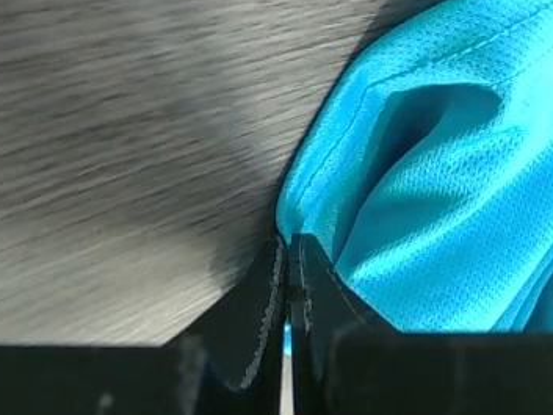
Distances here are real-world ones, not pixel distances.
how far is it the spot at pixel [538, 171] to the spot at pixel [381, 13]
2.4 inches
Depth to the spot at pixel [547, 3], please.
4.8 inches
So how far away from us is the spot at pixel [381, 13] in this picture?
4.5 inches
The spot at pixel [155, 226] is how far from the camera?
4.7 inches
